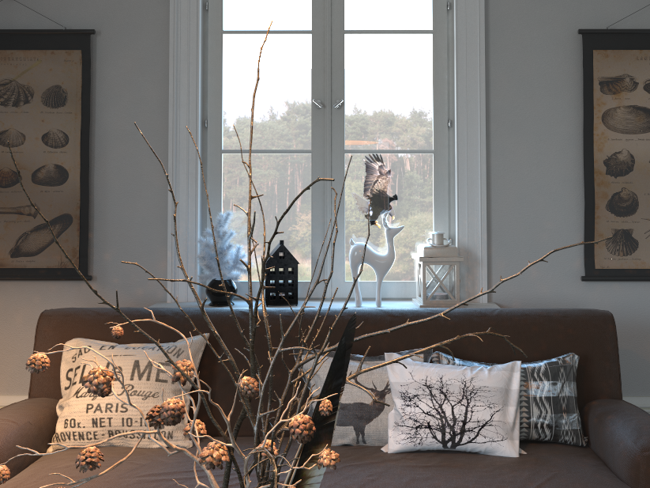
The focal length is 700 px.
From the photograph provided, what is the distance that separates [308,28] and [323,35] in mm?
77

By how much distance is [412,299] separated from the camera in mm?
3157

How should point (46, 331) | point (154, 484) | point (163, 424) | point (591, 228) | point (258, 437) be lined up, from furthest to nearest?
point (591, 228) > point (46, 331) > point (154, 484) > point (258, 437) > point (163, 424)

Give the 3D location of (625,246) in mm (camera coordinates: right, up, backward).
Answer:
(1340, -11, -3084)

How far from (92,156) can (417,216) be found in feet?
4.97

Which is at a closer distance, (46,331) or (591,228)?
(46,331)

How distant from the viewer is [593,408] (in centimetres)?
244

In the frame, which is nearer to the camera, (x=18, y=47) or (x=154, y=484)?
(x=154, y=484)

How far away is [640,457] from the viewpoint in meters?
2.03

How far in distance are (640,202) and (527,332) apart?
97 cm

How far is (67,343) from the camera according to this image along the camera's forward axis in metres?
2.58

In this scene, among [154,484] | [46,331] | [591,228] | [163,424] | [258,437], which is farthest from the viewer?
[591,228]

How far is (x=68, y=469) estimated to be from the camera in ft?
7.18

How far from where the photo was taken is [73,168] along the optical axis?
3.20 meters

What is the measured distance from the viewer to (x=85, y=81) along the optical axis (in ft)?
10.4

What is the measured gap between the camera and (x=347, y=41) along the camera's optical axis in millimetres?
3173

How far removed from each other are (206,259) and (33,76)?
45.4 inches

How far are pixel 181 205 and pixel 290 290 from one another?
64 centimetres

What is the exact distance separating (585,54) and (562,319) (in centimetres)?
123

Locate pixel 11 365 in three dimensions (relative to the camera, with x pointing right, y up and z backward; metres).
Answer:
(-1.44, -0.56, -3.30)

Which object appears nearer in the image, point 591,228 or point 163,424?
point 163,424

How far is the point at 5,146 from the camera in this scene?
321cm

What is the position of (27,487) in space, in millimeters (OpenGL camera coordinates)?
(-856, -699, -2078)
